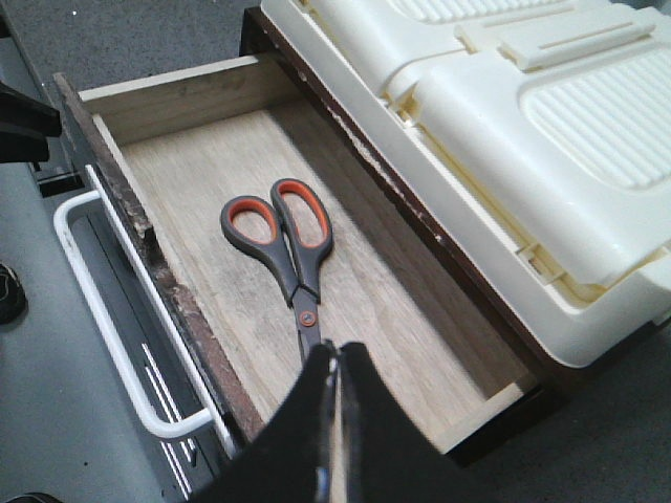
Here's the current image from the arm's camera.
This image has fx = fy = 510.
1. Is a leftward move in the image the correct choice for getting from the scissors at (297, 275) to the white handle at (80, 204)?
yes
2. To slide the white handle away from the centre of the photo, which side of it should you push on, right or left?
right
